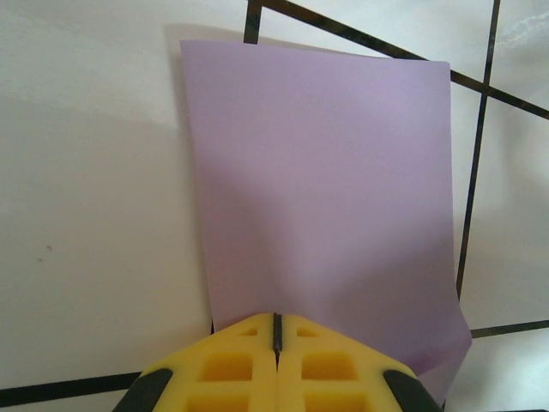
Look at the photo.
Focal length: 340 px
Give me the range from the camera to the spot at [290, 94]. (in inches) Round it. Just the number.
4

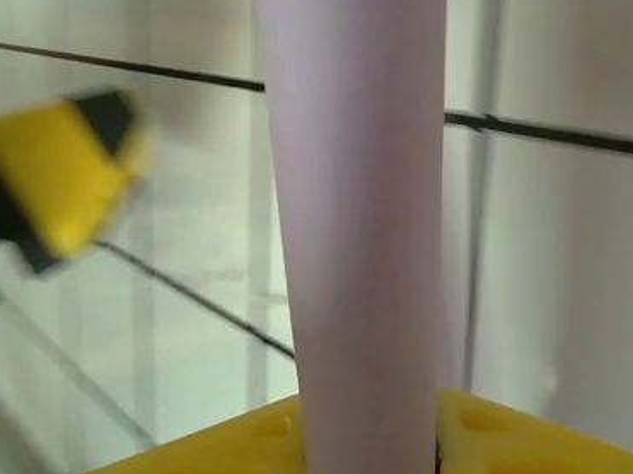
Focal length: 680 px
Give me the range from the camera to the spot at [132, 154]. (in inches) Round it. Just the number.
9

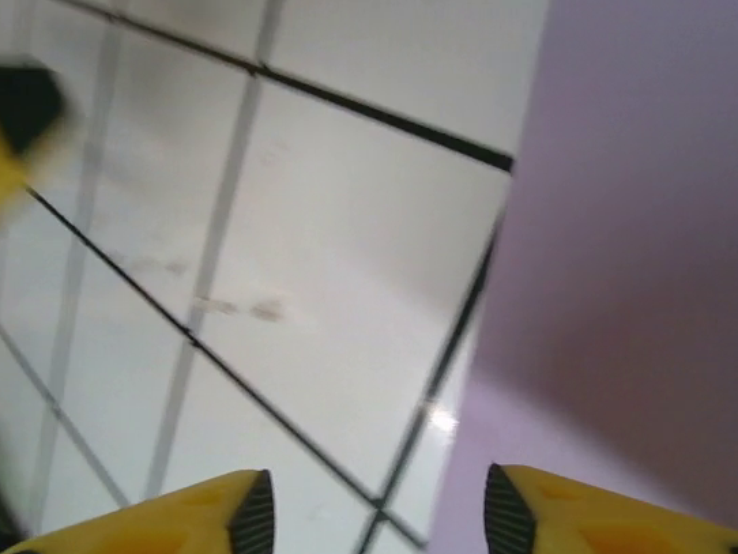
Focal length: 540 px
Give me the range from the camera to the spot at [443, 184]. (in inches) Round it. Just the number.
5

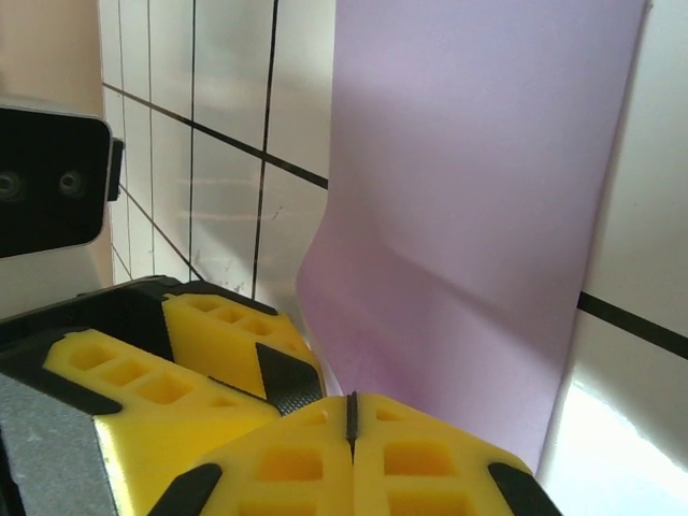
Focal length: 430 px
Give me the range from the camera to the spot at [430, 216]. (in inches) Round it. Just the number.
5

